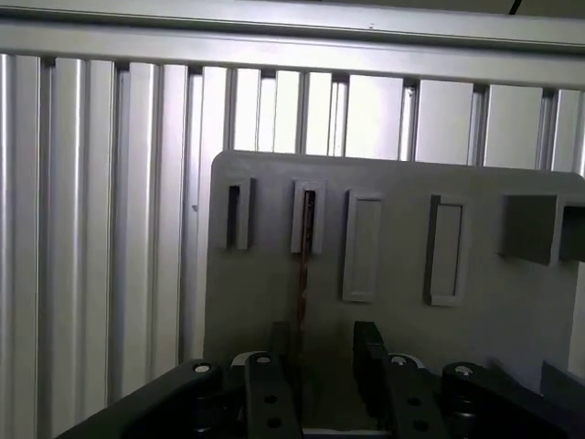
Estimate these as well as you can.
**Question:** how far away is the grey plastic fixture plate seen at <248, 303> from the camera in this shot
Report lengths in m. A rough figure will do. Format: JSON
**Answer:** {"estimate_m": 0.20}

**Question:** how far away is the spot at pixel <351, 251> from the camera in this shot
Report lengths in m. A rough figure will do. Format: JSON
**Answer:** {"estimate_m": 0.19}

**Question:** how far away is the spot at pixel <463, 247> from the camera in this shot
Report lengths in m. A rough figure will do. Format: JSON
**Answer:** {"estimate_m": 0.19}

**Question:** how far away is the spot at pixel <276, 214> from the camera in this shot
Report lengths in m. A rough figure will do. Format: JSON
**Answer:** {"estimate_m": 0.19}

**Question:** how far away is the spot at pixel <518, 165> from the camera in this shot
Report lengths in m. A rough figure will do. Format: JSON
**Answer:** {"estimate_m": 0.20}

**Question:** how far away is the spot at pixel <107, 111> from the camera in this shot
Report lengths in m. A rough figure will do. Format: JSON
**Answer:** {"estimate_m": 0.20}

